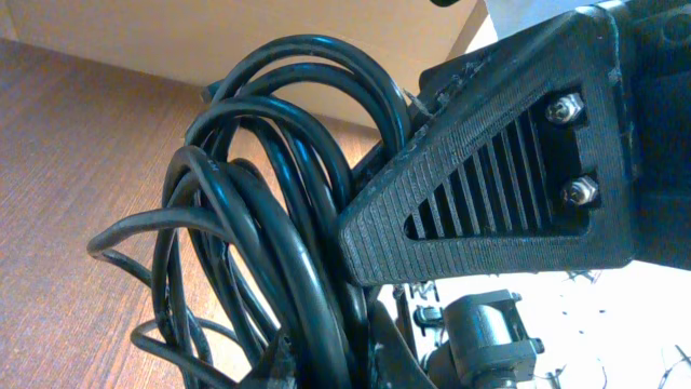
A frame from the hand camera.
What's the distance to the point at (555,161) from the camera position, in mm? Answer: about 87 mm
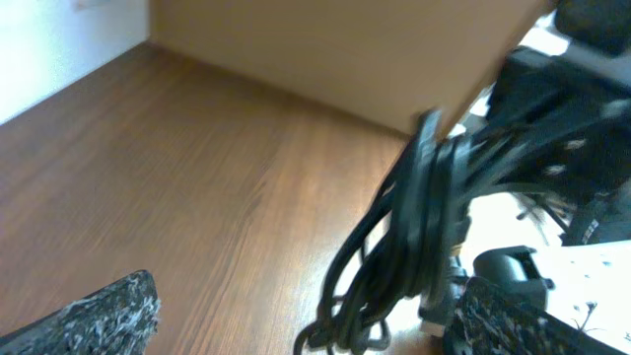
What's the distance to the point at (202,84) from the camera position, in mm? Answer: about 763 mm
